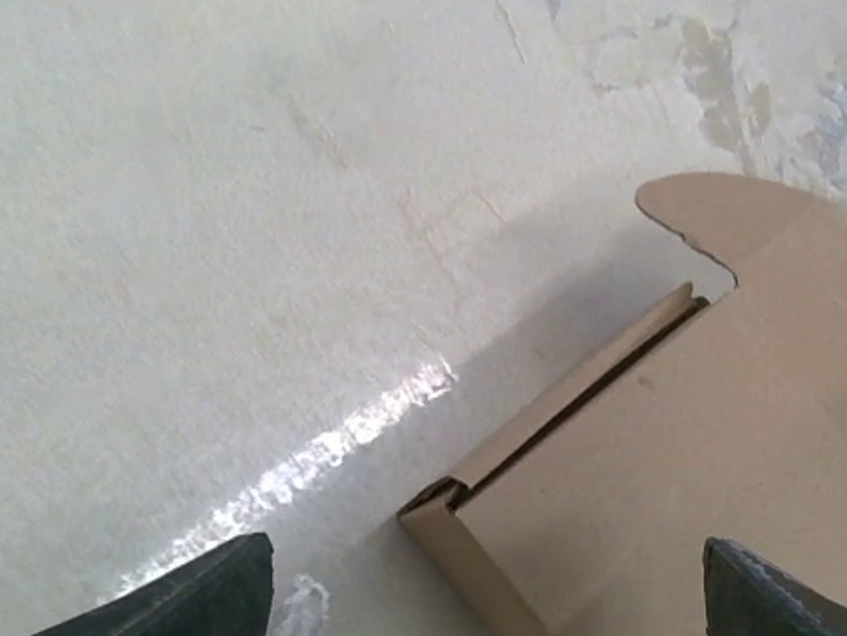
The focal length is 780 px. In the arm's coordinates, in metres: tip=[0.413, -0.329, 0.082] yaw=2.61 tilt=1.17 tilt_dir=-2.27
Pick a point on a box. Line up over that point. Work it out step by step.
Box: at (790, 420)
Where the gripper would land: (396, 585)
Error right in the image ≈ 0.084 m
Error up in the image ≈ 0.039 m
Image right, in the arm's axes = (cos(yaw), sin(yaw)) = (cos(2.61), sin(2.61)) = (-0.862, 0.507)
Image up, in the arm's axes = (-sin(yaw), cos(yaw)) = (-0.507, -0.862)
Move = error right × image right + error up × image up = 0.084 × (-0.862, 0.507) + 0.039 × (-0.507, -0.862) = (-0.092, 0.009) m
Target = tip + move = (0.413, -0.329) + (-0.092, 0.009) = (0.321, -0.320) m
Distance to move = √((-0.092)² + 0.009²) = 0.092 m
Lined up before moving (within 0.02 m)? 0.092 ≥ 0.02, so no
